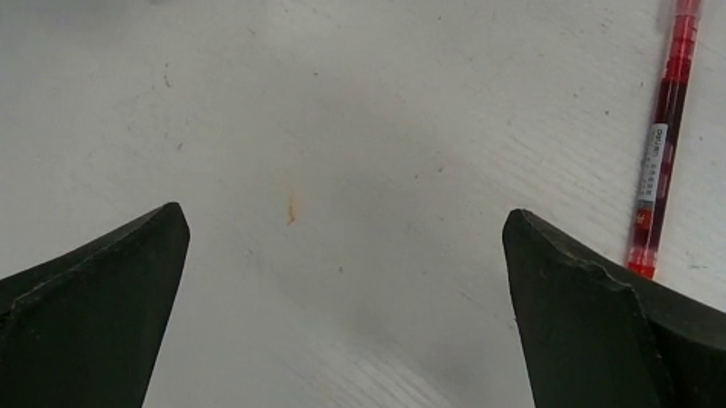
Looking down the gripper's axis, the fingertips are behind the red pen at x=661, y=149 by 6cm.
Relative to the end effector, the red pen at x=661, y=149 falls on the right.
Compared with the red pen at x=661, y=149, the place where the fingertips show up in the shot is lower.
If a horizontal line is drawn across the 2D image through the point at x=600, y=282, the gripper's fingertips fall above it.
